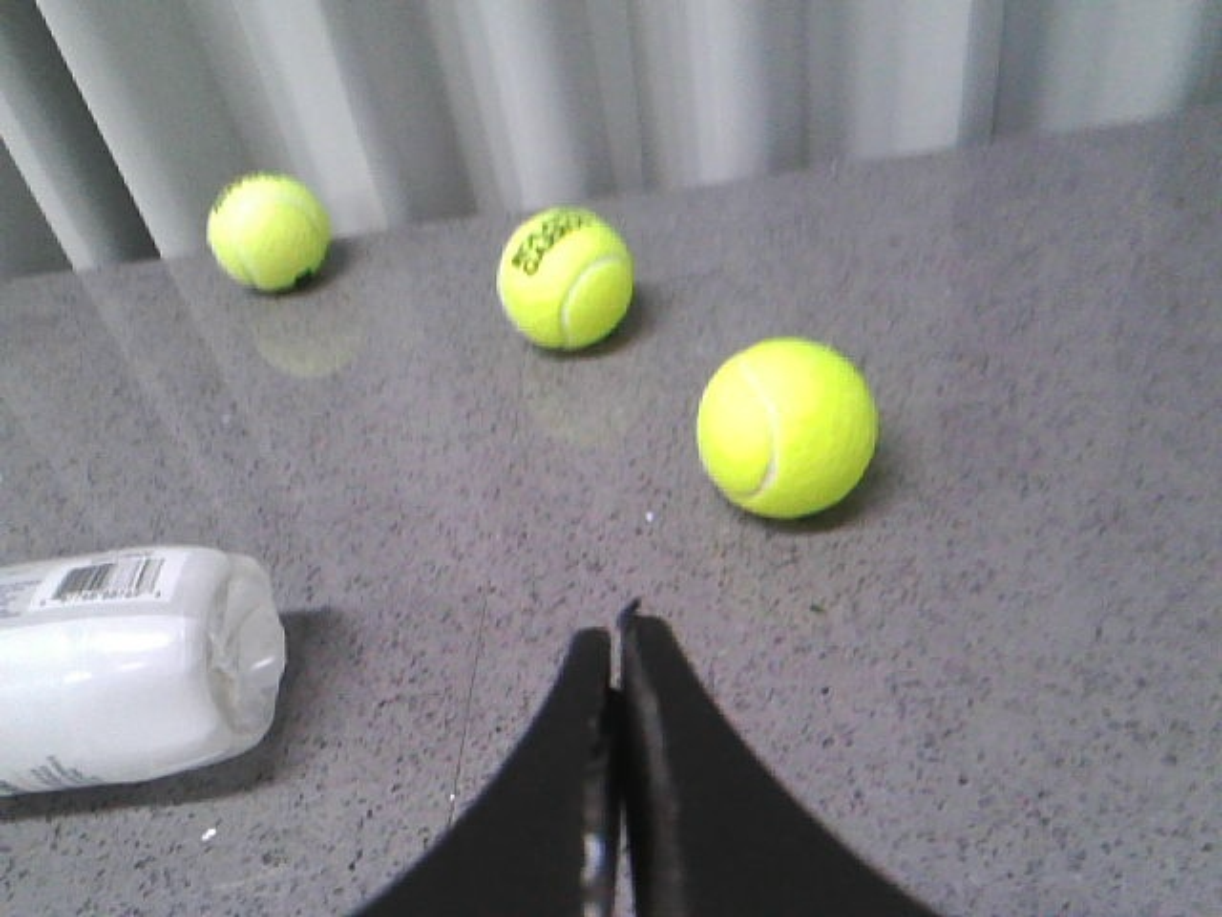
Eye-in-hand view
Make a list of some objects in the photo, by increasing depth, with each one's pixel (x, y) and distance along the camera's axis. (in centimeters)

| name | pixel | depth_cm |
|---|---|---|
| white plastic bottle | [140, 663] | 28.0 |
| yellow tennis ball | [787, 426] | 33.3 |
| yellow tennis ball | [564, 277] | 44.5 |
| yellow tennis ball | [266, 232] | 54.7 |

